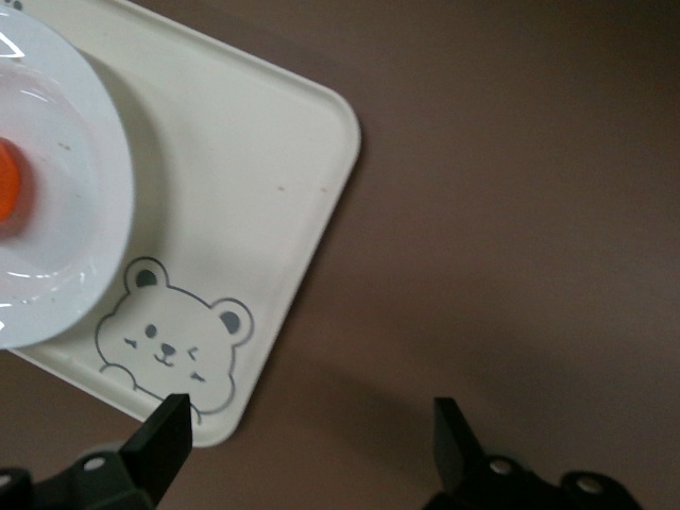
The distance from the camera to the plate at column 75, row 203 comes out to 30.1 cm.
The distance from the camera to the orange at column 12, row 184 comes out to 29.9 cm.
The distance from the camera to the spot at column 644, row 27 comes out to 24.4 cm.
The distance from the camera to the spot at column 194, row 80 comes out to 28.1 cm.
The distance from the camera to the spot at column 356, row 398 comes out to 29.0 cm.
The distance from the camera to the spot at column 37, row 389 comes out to 32.3 cm.
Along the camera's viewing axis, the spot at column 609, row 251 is 26.0 cm out.
